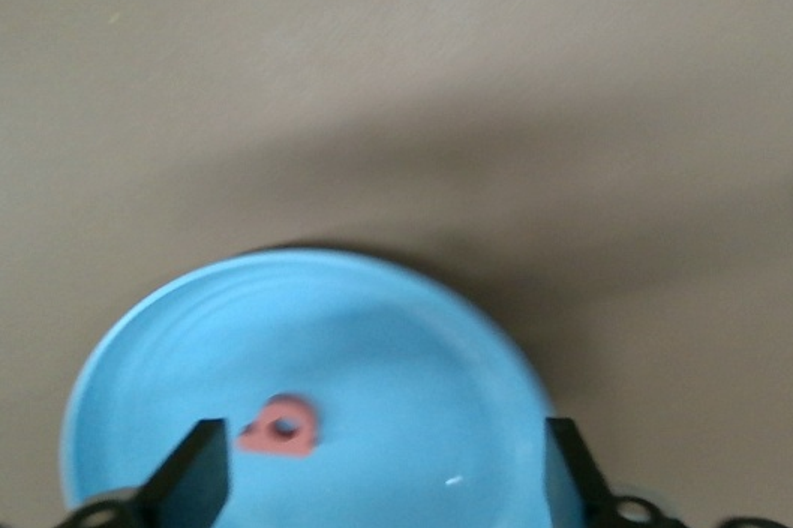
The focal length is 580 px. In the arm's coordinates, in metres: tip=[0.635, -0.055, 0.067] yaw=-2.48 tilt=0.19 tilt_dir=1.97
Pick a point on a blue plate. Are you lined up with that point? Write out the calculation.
Blue plate: pixel (390, 329)
Going straight down, the gripper lands at: (405, 331)
Offset right in the picture ≈ -0.006 m
Offset up in the picture ≈ 0.000 m
Picture right, in the arm's axes = (cos(yaw), sin(yaw)) = (cos(-2.48), sin(-2.48)) = (-0.789, -0.614)
Picture up, in the arm's axes = (-sin(yaw), cos(yaw)) = (0.614, -0.789)
Move = offset right × picture right + offset up × picture up = -0.006 × (-0.789, -0.614) + 0.000 × (0.614, -0.789) = (0.005, 0.004) m
New position = tip + move = (0.635, -0.055) + (0.005, 0.004) = (0.640, -0.051) m
Distance to move = √(0.005² + 0.004²) = 0.006 m
Lined up (within 0.02 m)? 0.006 < 0.02, so yes
